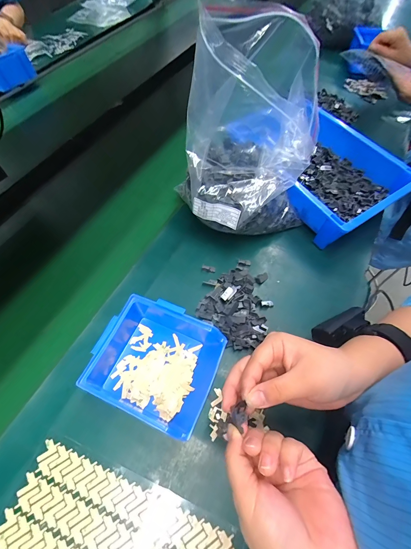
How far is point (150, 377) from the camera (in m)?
0.29
